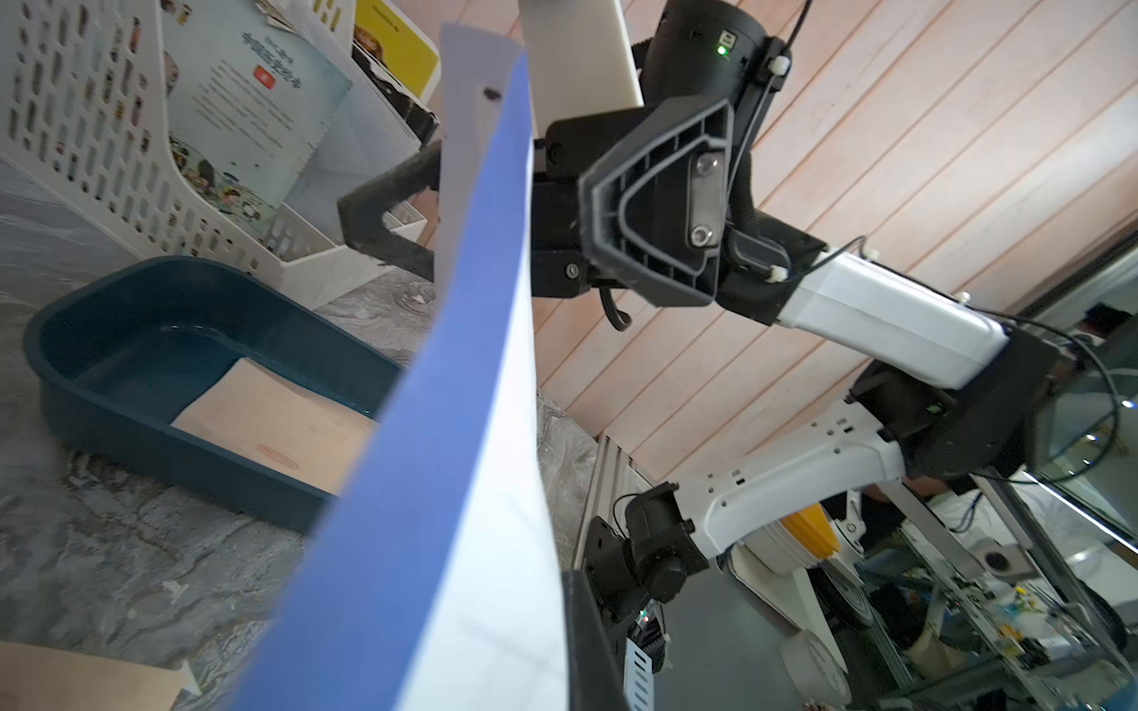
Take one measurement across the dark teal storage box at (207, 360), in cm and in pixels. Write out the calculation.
True size ≈ 16.0 cm
Endpoints: (145, 475), (252, 279)
Size in the image = √((252 - 145)² + (475 - 279)²) = 223 px
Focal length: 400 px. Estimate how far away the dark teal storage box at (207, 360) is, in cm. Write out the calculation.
Distance from the camera = focal length × true size / size in the image = 400 × 16.0 / 223 = 28.7 cm
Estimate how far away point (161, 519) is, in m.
0.255
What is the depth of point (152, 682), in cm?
19.7
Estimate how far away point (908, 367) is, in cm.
30.7
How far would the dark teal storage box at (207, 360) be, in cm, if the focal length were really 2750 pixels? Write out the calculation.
Distance from the camera = focal length × true size / size in the image = 2750 × 16.0 / 223 = 197.3 cm
